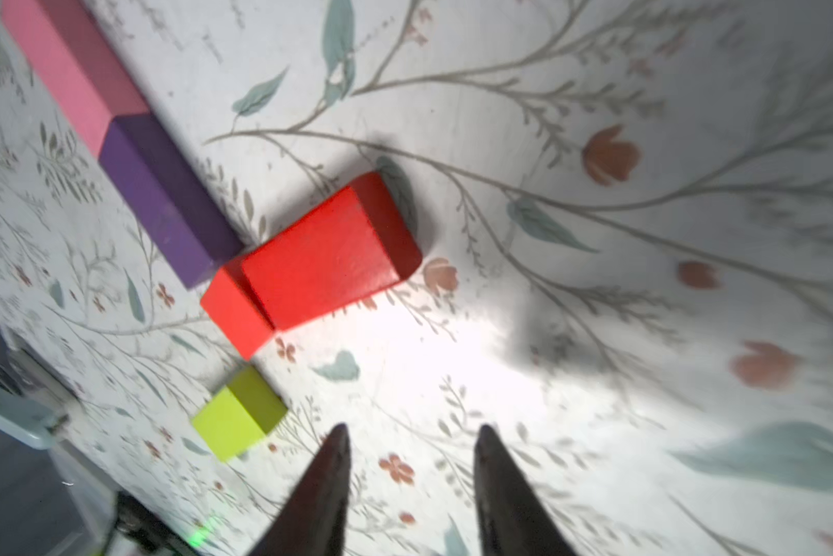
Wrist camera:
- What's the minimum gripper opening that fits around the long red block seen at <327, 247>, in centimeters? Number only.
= 2.7
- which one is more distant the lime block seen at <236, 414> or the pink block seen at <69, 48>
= lime block
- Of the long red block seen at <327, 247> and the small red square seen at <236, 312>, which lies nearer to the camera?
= long red block
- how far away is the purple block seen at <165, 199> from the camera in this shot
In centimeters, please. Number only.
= 12.8
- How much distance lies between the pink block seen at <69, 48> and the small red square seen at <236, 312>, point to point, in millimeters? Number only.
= 104
